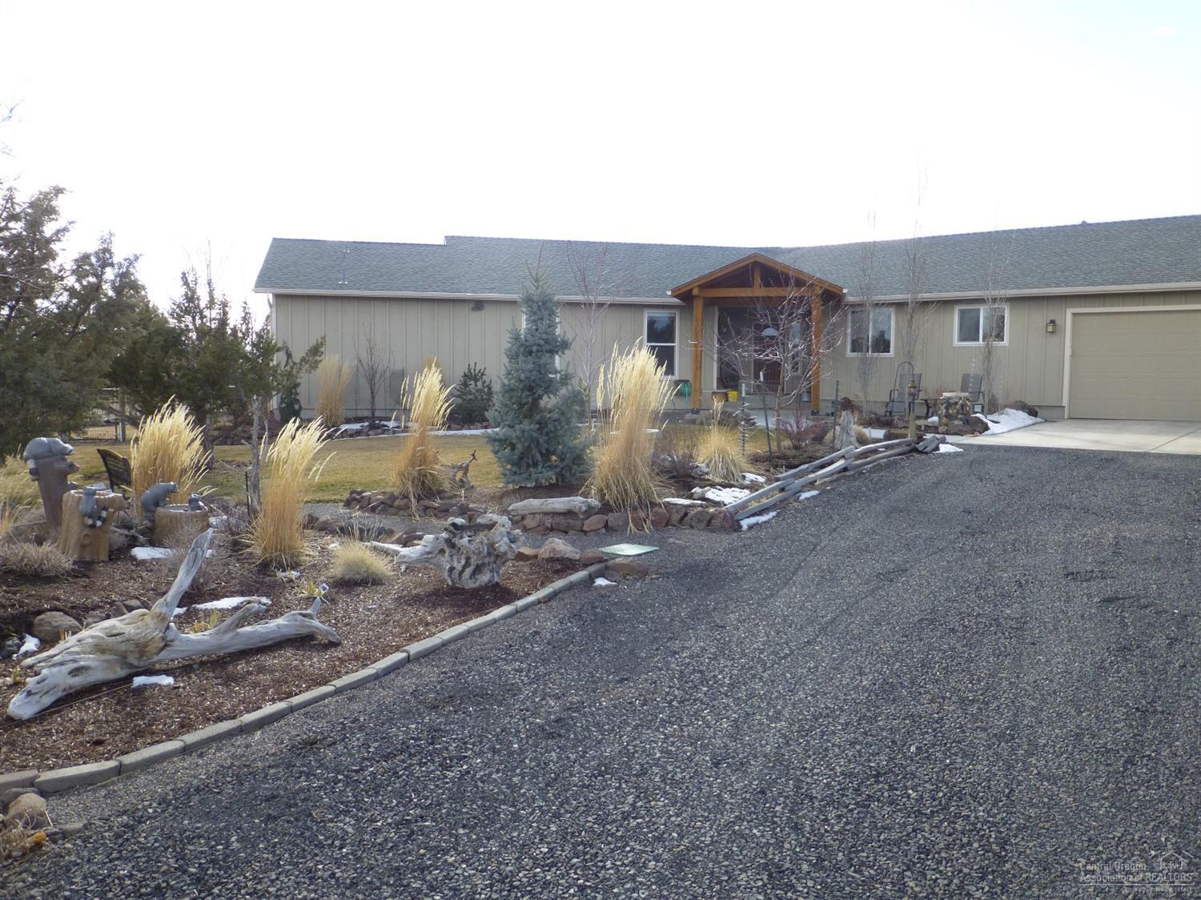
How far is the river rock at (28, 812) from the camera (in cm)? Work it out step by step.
Edges: (5, 816), (49, 816)
Actual span ≈ 15.0 cm
Apparent span = 49 − 5 = 44 px
Focal length ≈ 940 px
Depth = focal length × actual span / apparent span = 940 × 15.0 / 44 = 320.5 cm
